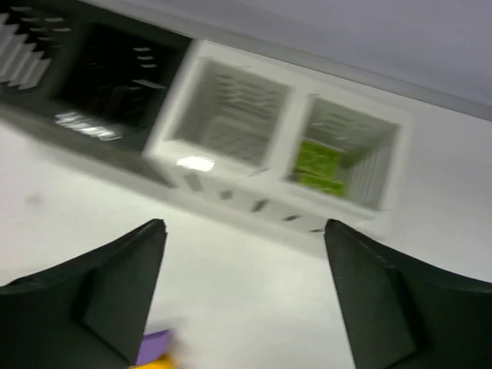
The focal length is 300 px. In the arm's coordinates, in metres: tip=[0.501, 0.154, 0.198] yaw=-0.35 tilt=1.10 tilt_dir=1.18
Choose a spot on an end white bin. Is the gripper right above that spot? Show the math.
End white bin: at (355, 117)
Spot straight below the gripper: (233, 244)
Gap right in the image ≈ 0.097 m
Gap up in the image ≈ 0.097 m
Image right, in the arm's axes = (cos(yaw), sin(yaw)) = (cos(-0.35), sin(-0.35)) = (0.939, -0.343)
Image up, in the arm's axes = (-sin(yaw), cos(yaw)) = (0.343, 0.939)
Move = gap right × image right + gap up × image up = 0.097 × (0.939, -0.343) + 0.097 × (0.343, 0.939) = (0.124, 0.058) m
Goal = tip + move = (0.501, 0.154) + (0.124, 0.058) = (0.625, 0.212) m
Distance to move = √(0.124² + 0.058²) = 0.137 m
Lined up (within 0.02 m)? 0.137 ≥ 0.02, so no
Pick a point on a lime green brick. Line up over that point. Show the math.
Lime green brick: at (319, 165)
Spot straight below the gripper: (233, 244)
Gap right in the image ≈ 0.091 m
Gap up in the image ≈ 0.081 m
Image right, in the arm's axes = (cos(yaw), sin(yaw)) = (cos(-0.35), sin(-0.35)) = (0.939, -0.343)
Image up, in the arm's axes = (-sin(yaw), cos(yaw)) = (0.343, 0.939)
Move = gap right × image right + gap up × image up = 0.091 × (0.939, -0.343) + 0.081 × (0.343, 0.939) = (0.113, 0.045) m
Goal = tip + move = (0.501, 0.154) + (0.113, 0.045) = (0.614, 0.199) m
Distance to move = √(0.113² + 0.045²) = 0.122 m
Lined up to begin with (within 0.02 m)? 0.122 ≥ 0.02, so no
